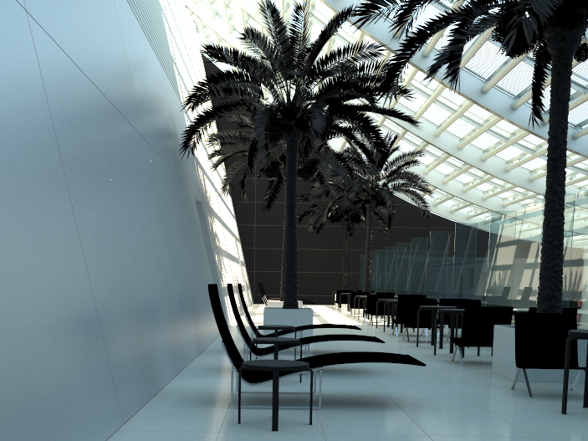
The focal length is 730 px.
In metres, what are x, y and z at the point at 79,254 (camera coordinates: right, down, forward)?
(-1.67, 0.26, 5.70)

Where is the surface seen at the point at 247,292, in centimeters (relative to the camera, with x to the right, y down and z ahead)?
(-223, 339, 3470)

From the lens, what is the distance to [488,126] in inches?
942

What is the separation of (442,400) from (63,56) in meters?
4.87

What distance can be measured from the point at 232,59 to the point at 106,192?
7.61 m

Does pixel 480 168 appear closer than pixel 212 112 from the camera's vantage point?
No

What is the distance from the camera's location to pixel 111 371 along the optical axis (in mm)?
5758

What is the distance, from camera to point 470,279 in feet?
57.6

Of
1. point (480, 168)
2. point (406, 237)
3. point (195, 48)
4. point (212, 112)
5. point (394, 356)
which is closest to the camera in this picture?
point (394, 356)

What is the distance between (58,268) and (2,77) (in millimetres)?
1256

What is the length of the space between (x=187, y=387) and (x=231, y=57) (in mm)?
8066

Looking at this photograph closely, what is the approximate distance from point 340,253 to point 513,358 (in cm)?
3094

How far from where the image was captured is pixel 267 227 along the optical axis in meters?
40.0

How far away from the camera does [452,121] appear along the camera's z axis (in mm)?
25284

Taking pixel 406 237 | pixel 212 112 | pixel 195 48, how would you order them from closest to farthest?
pixel 212 112 → pixel 195 48 → pixel 406 237

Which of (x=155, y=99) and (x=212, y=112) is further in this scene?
(x=212, y=112)

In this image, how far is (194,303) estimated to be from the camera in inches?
492

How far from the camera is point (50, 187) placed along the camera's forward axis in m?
5.37

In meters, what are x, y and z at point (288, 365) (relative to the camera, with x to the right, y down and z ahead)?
(-0.04, 1.15, 5.79)

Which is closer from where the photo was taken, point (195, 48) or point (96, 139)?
point (96, 139)

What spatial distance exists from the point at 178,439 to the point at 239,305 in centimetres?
2082

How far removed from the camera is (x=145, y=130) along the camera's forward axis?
1124 cm

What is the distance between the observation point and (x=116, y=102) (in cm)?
924
